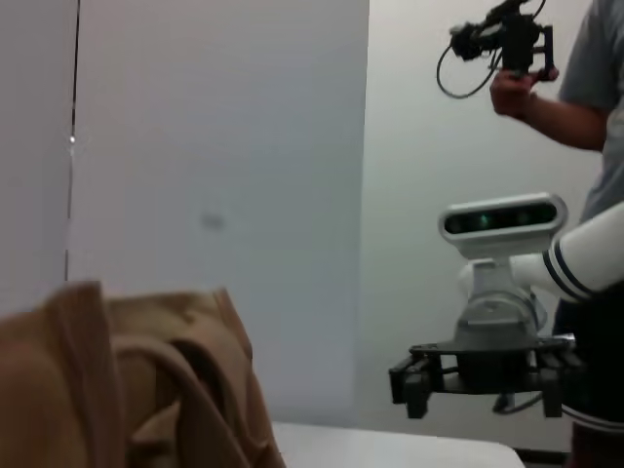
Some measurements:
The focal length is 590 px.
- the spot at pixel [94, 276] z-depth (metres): 0.84
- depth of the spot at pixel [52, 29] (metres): 0.79
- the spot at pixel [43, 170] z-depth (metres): 0.79
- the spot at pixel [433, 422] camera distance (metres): 2.07
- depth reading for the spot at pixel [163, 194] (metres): 0.84
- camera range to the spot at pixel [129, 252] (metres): 0.84
